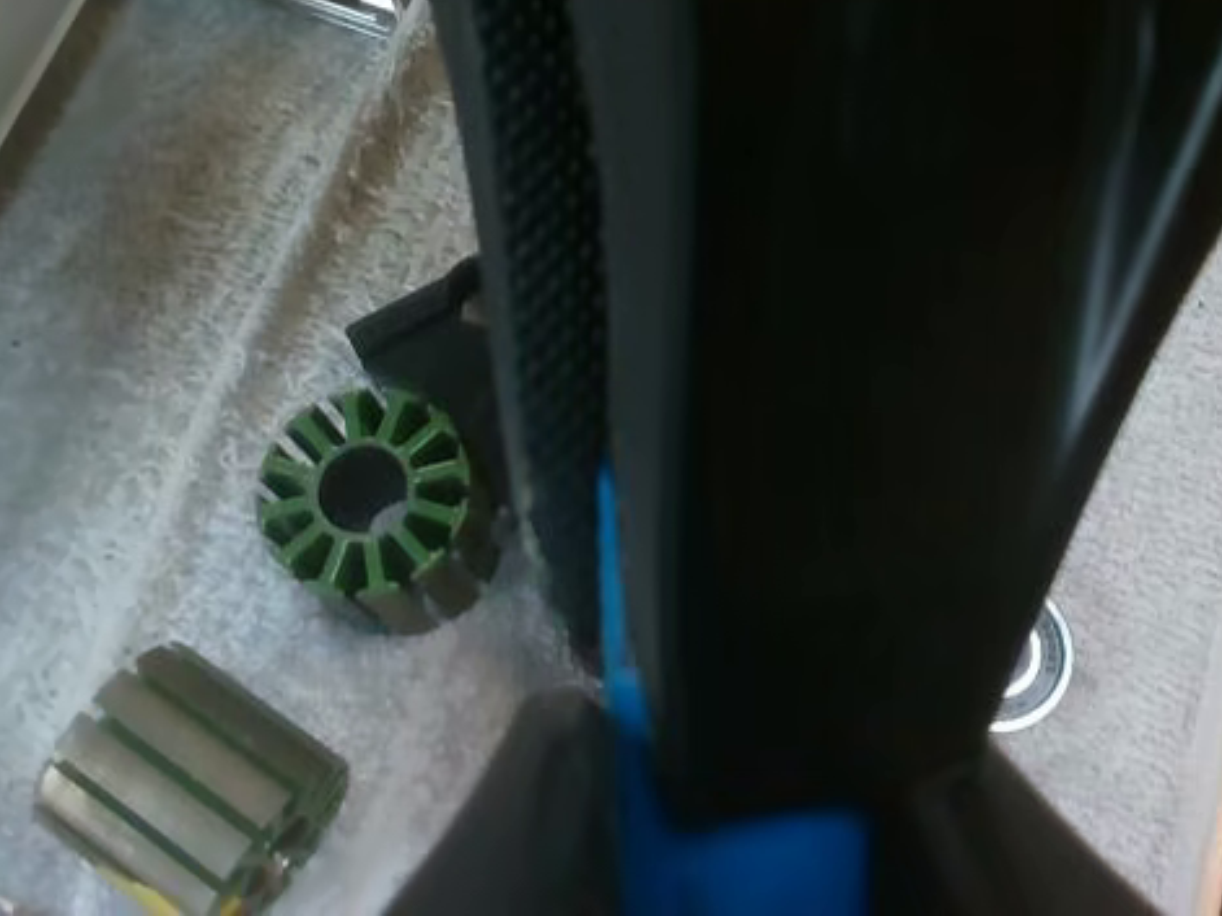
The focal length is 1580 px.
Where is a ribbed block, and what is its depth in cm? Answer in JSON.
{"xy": [198, 774], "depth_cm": 27.8}
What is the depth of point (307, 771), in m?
0.284
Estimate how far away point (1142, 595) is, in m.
0.318
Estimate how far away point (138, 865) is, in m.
0.276
